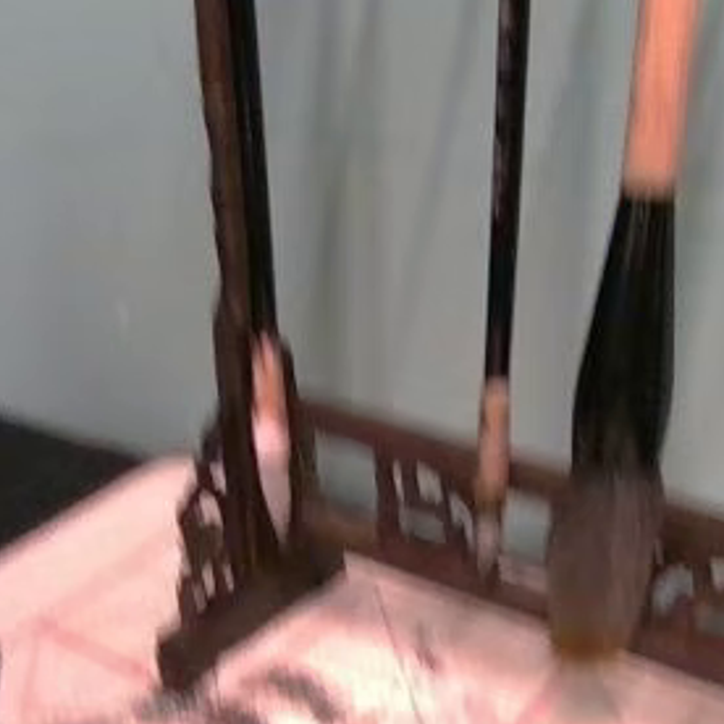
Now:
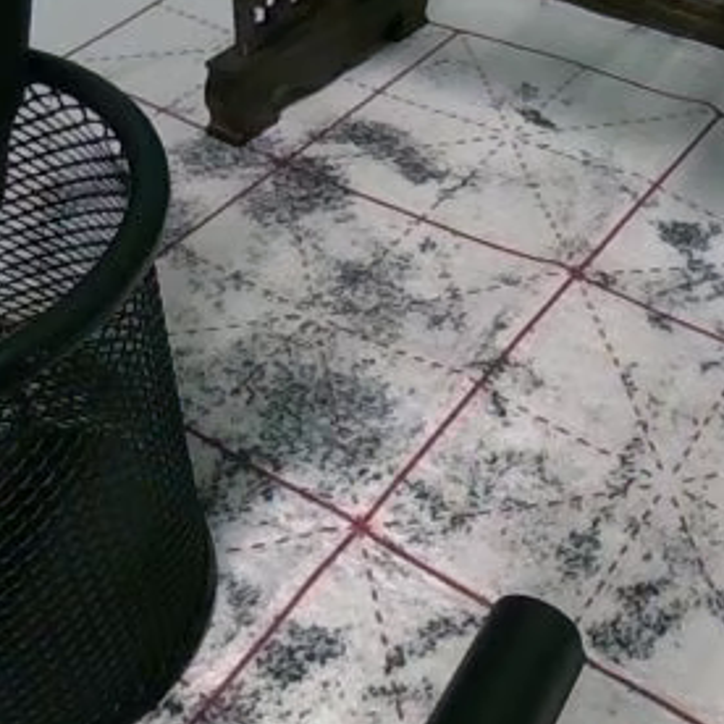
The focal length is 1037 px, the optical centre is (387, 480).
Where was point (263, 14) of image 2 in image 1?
[203, 601]
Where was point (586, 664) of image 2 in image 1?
out of view
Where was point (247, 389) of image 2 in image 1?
out of view
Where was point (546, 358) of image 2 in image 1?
out of view
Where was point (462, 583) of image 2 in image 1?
out of view
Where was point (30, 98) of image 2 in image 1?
out of view
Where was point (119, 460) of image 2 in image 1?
out of view
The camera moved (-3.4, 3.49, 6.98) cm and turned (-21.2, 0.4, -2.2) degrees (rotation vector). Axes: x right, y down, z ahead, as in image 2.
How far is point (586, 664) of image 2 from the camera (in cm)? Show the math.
Match in image 1: out of view, so can't triangulate
Depth ≈ 20.3 cm
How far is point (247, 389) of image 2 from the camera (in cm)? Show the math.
Match in image 1: out of view, so can't triangulate
Depth ≈ 24.8 cm
